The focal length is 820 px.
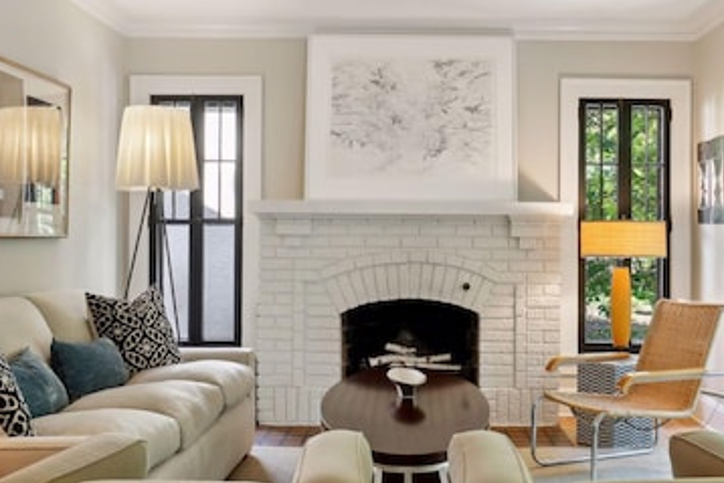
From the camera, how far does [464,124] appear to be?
5.52 metres

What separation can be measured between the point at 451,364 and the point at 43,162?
2927 millimetres

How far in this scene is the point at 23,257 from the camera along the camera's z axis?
4384mm

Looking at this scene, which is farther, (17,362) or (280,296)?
(280,296)

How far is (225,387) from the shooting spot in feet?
13.4

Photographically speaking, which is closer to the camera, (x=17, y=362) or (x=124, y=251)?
(x=17, y=362)

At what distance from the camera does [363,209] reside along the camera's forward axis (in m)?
5.42

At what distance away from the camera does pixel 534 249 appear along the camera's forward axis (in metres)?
5.48

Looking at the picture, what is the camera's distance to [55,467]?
5.43 ft

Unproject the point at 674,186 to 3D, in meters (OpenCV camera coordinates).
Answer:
(2.18, -0.38, 5.64)

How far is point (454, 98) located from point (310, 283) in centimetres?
158

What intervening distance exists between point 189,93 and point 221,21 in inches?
21.8

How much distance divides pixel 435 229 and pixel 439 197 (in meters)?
0.22

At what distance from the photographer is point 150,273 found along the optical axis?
19.1ft

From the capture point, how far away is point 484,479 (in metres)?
1.53

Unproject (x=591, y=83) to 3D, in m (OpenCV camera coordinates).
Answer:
(1.59, -1.09, 5.62)

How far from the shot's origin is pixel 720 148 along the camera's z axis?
5098 mm

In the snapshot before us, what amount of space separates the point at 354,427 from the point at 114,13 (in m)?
3.57

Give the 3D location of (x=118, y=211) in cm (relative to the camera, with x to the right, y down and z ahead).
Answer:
(-167, -21, 576)

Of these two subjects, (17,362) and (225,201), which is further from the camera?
(225,201)

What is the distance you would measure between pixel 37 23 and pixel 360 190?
7.13 feet
